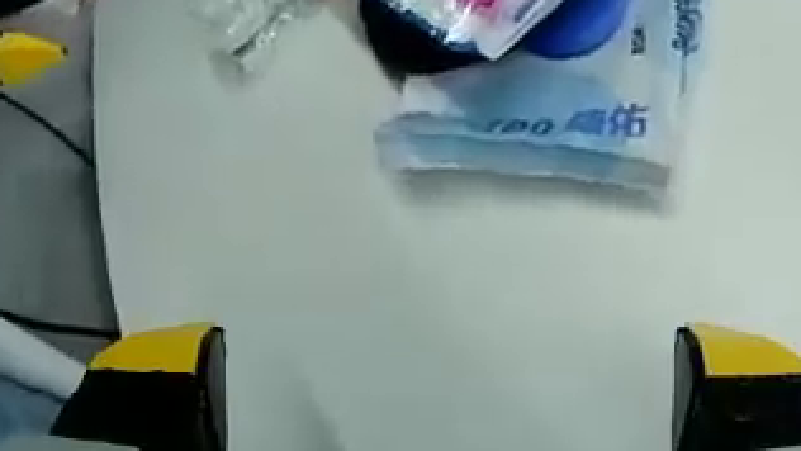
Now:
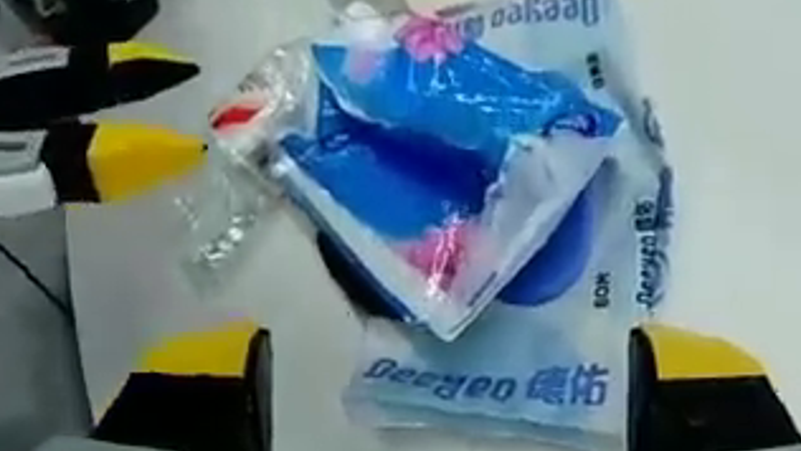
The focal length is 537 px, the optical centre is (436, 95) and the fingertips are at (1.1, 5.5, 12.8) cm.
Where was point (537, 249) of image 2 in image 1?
out of view
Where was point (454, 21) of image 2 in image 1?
out of view
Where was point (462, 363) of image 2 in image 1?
[498, 108]
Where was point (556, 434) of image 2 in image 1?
[594, 167]
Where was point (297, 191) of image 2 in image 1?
out of view
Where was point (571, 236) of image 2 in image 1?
out of view
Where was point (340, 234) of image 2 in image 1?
out of view
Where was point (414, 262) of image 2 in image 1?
out of view
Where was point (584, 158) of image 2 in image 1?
out of view
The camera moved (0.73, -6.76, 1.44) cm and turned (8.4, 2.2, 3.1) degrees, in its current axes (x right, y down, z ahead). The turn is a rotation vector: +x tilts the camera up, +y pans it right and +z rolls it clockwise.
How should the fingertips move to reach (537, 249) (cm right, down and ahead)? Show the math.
Same point in image 1: out of view, so can't triangulate
Estimated depth: about 17.6 cm
Right of the camera: about 3.5 cm
Down from the camera: about 5.3 cm
Offset = (right, down, depth) - fingertips = (3.5, 5.3, 17.6) - (1.1, 5.5, 12.8) = (2.4, -0.2, 4.8) cm
Would closing now pinch that exact spot? no
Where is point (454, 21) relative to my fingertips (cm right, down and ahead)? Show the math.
Same point in image 1: out of view, so can't triangulate
Estimated depth: about 29.8 cm
Right of the camera = (x - centre x) * depth / focal length = (454 - 436) * 29.8 / 537 = 1.0 cm
Down from the camera = (y - centre y) * depth / focal length = (21 - 95) * 29.8 / 537 = -4.1 cm
Offset = (right, down, depth) - fingertips = (1.0, -4.1, 29.8) - (1.1, 5.5, 12.8) = (-0.1, -9.6, 17.0) cm
Would closing now pinch that exact spot? no
